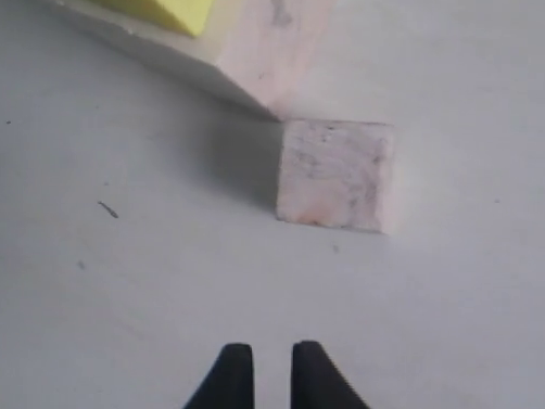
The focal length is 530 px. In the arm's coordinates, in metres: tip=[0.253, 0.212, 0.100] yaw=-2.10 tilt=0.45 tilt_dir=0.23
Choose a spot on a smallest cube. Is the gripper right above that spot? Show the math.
Smallest cube: at (336, 170)
Where the gripper would land: (348, 302)
Offset right in the image ~ 0.000 m
Offset up in the image ~ 0.054 m
Image right, in the arm's axes = (cos(yaw), sin(yaw)) = (cos(-2.10), sin(-2.10)) = (-0.505, -0.863)
Image up, in the arm's axes = (-sin(yaw), cos(yaw)) = (0.863, -0.505)
Move = offset right * image right + offset up * image up = 0.000 * (-0.505, -0.863) + 0.054 * (0.863, -0.505) = (0.047, -0.027) m
Target = tip + move = (0.253, 0.212) + (0.047, -0.027) = (0.300, 0.185) m
Length of the move = sqrt(0.047**2 + (-0.027)**2) = 0.054 m
Lined up (within 0.02 m)? 0.054 >= 0.02, so no
